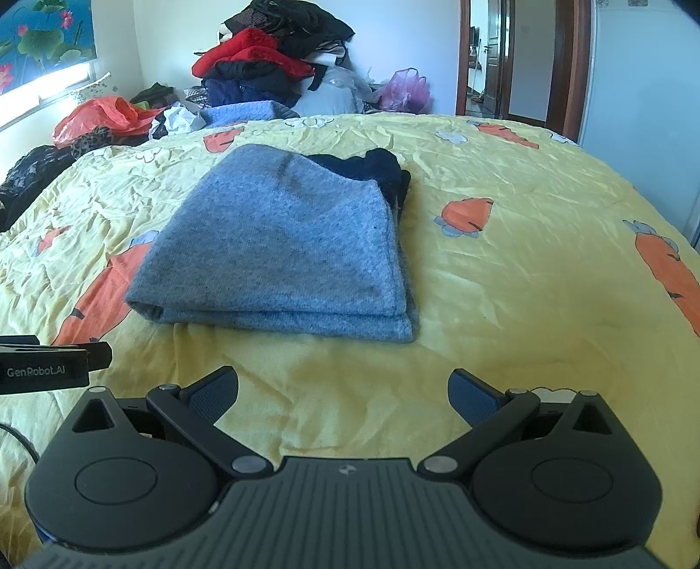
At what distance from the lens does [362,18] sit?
5.556 ft

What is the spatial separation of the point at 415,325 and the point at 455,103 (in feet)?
7.89

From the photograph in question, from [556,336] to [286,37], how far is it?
2078mm

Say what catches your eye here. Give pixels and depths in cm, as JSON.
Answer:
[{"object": "red bag", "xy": [96, 116], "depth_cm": 75.7}, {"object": "pink bag", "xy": [404, 89], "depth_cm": 175.3}, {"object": "grey knit", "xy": [280, 244], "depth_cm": 25.5}, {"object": "dark garment", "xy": [372, 168], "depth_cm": 33.0}, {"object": "doorway", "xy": [486, 57], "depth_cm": 319.5}]

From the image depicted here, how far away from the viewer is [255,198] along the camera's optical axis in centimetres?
27.5

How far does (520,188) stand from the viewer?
1.209ft

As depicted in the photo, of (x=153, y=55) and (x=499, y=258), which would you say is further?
(x=153, y=55)

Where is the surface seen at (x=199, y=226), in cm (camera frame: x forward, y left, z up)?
(24.8, 12.1, 5.4)

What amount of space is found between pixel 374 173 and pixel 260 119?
72.7 cm

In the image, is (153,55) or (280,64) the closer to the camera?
(280,64)

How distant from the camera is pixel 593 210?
1.077ft

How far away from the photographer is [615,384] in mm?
157

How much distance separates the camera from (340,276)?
224mm

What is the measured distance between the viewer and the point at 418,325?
8.30 inches

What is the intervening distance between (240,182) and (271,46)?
5.708ft

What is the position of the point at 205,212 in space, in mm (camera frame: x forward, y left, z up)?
(260, 121, 69)

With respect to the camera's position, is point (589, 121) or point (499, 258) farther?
point (589, 121)

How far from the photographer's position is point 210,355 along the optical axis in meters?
0.20
